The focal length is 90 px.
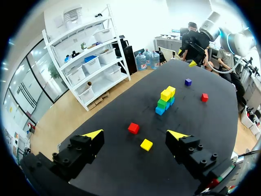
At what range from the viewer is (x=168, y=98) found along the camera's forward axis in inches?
12.56

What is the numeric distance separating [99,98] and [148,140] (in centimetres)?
153.6

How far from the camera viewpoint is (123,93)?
0.494 m

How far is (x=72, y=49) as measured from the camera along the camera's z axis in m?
1.111

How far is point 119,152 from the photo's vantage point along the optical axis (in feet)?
0.892

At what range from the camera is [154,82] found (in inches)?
20.26

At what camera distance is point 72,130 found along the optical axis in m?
1.216

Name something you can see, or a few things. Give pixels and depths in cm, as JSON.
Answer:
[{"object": "small loose yellow cube", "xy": [146, 144], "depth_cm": 25.2}, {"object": "small loose red cube", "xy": [133, 127], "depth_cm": 30.6}]

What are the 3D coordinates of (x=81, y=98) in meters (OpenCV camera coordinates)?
(-0.940, -0.029, 1.333)

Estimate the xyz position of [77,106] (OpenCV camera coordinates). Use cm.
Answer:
(-130.3, 14.9, 164.9)

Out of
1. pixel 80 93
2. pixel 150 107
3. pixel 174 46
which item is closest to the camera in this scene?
pixel 150 107

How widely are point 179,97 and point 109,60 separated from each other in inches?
54.64

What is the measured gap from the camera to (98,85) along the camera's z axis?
1679mm

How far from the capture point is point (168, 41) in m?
2.292

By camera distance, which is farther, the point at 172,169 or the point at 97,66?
the point at 97,66

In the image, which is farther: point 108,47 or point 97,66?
point 108,47

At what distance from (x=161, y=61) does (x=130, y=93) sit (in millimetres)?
1812

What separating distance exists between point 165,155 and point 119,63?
2008mm
